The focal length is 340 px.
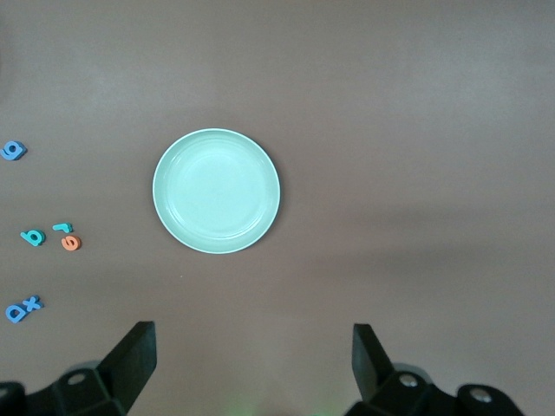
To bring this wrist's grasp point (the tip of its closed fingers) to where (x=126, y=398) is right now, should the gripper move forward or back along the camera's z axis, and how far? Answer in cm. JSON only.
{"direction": "back", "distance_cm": 4.1}

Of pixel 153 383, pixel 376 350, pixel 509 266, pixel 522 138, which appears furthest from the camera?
pixel 153 383

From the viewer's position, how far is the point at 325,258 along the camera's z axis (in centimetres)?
57.6

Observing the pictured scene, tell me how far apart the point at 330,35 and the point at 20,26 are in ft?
1.518

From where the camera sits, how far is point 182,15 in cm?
49.5

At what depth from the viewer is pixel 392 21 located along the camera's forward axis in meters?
0.501

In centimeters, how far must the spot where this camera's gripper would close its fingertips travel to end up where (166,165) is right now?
41.5

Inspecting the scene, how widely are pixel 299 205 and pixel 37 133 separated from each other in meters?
0.434

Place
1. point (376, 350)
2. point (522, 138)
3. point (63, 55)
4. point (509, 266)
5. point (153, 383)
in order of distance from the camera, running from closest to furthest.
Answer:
1. point (376, 350)
2. point (63, 55)
3. point (522, 138)
4. point (509, 266)
5. point (153, 383)

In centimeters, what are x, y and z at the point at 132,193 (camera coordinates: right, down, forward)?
(-24.2, -2.6, 55.0)

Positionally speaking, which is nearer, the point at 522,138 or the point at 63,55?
the point at 63,55

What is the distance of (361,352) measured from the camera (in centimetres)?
13.3

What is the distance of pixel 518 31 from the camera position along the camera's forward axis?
50.7 centimetres

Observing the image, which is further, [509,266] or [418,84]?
[509,266]

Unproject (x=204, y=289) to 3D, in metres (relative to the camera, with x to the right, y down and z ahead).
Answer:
(-0.132, 0.141, 0.587)

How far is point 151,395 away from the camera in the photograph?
0.630 metres

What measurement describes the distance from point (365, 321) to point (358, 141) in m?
0.319

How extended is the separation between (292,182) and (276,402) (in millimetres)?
422

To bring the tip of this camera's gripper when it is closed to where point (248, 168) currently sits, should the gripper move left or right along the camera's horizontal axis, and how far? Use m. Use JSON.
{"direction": "left", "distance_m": 0.039}

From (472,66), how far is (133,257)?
63.1 cm

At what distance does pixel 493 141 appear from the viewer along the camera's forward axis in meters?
0.540

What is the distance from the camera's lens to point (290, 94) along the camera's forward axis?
0.521 metres

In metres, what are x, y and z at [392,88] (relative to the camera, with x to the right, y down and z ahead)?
(0.176, -0.188, 0.521)

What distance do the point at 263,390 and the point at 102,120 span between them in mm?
551

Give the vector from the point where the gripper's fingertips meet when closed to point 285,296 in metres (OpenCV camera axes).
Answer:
(0.021, 0.094, 0.426)

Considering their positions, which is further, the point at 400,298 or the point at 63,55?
the point at 400,298

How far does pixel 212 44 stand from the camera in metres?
0.504
